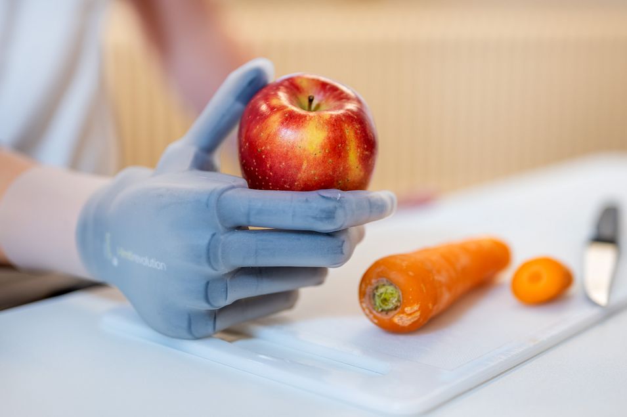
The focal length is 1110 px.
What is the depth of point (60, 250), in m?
0.724
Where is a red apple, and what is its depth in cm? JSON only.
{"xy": [307, 136], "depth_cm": 62.9}
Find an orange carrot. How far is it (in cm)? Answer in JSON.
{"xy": [427, 282], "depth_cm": 66.9}
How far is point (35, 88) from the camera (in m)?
0.984
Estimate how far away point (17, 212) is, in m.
0.749
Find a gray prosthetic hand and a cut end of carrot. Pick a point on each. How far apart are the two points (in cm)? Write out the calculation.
Gray prosthetic hand: pixel (211, 230), depth: about 61.1 cm
Cut end of carrot: pixel (540, 280), depth: about 71.4 cm
Gap in the image plane: about 20.5 cm
Depth gap = 71.4 - 61.1 = 10.3 cm
Distance = sqrt(gap in the image plane^2 + depth gap^2) = sqrt(20.5^2 + 10.3^2) = 22.9 cm
